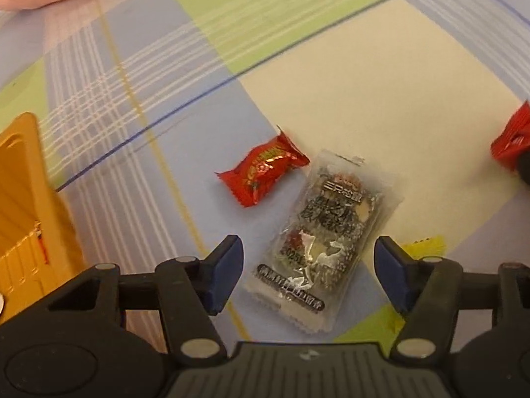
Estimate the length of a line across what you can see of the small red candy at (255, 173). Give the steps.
True size ≈ 4.3 cm
Edge pixels: (232, 192), (294, 144)
Apparent size = √((294 − 232)² + (192 − 144)²) = 78 px
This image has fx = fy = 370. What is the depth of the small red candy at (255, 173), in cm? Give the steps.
Depth = focal length × true size / apparent size = 370 × 4.3 / 78 = 20.4 cm
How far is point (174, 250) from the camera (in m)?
0.196
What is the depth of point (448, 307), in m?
0.073
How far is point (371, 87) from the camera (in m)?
0.234
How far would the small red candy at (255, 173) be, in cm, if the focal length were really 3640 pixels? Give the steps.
Depth = focal length × true size / apparent size = 3640 × 4.3 / 78 = 200.7 cm
